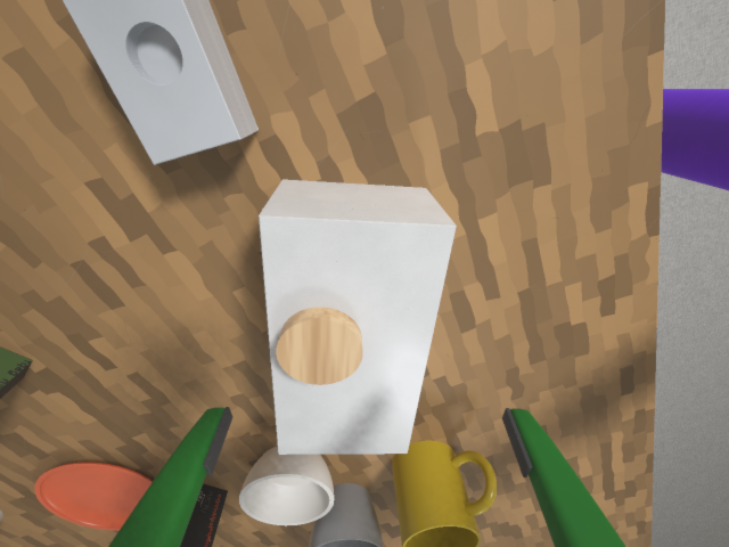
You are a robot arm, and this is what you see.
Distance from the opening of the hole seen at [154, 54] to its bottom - 0.9 centimeters
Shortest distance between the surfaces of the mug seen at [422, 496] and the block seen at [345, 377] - 9.6 centimeters
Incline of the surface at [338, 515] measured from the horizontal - 79 deg
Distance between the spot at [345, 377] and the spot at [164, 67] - 18.5 centimeters
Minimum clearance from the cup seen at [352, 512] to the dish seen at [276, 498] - 0.6 centimeters
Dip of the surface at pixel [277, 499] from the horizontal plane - 71 deg
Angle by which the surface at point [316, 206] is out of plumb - 0 deg
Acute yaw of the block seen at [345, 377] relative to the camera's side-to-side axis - 86 deg
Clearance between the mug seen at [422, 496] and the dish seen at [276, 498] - 6.4 centimeters
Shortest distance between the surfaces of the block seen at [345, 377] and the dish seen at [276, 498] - 8.1 centimeters
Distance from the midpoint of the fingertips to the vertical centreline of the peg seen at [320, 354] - 3.1 centimeters
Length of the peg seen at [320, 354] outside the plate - 1.1 centimeters
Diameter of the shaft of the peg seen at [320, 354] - 4.8 centimeters
